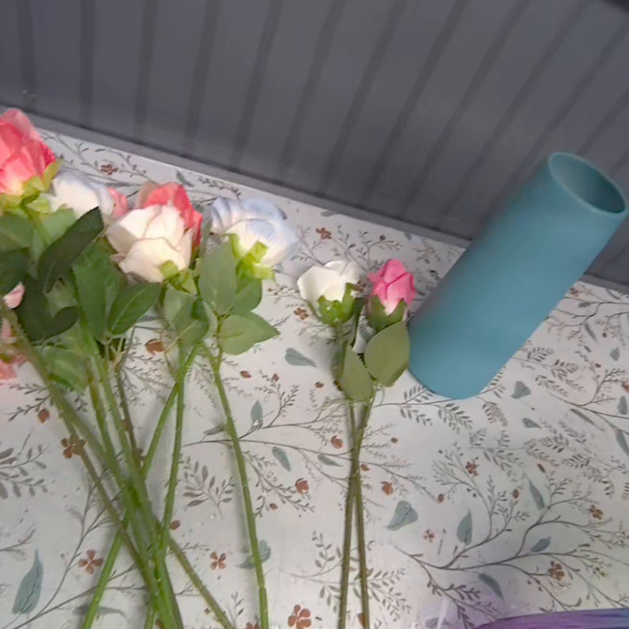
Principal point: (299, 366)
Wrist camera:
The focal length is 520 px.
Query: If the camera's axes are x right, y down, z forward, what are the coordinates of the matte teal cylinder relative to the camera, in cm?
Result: (18.0, -9.2, 39.2)
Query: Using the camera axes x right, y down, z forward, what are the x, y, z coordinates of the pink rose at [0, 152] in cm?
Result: (-21.2, -14.3, 36.4)
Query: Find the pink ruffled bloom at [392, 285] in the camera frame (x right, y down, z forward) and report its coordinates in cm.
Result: (8.9, -8.0, 51.8)
